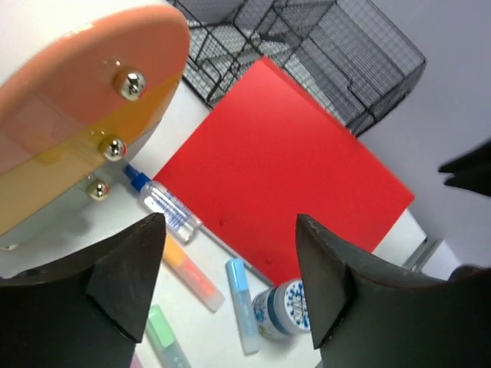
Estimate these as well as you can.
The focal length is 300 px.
Which one's further back, the bottle located at column 182, row 224 or the small metal knob located at column 111, row 147? Tell me briefly.

I'd go with the bottle.

